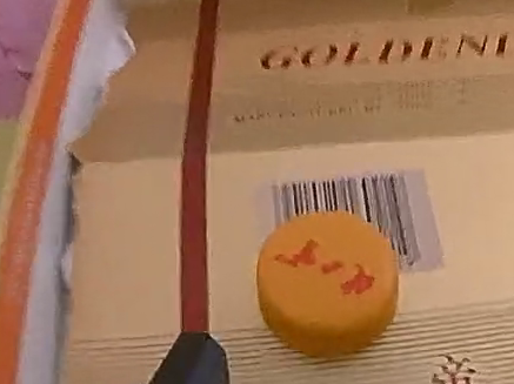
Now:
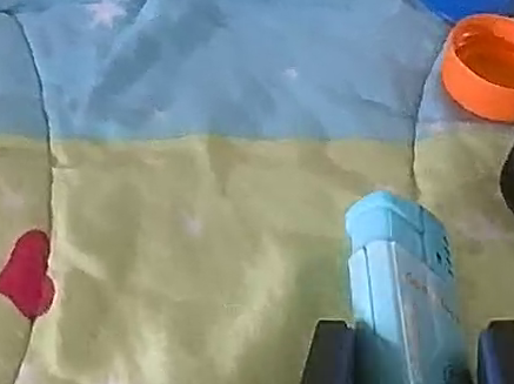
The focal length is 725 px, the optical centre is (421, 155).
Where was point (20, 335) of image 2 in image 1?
out of view
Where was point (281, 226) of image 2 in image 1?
out of view
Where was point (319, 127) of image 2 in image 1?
out of view
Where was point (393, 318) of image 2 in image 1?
out of view
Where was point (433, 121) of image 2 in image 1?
out of view
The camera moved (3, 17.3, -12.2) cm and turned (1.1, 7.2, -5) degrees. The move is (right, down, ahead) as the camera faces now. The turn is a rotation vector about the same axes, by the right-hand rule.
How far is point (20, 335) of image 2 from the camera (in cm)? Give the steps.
In image 1: out of view, so can't triangulate
Estimated depth: about 11.5 cm
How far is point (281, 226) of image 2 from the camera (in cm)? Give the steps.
In image 1: out of view, so can't triangulate
Estimated depth: about 14.7 cm
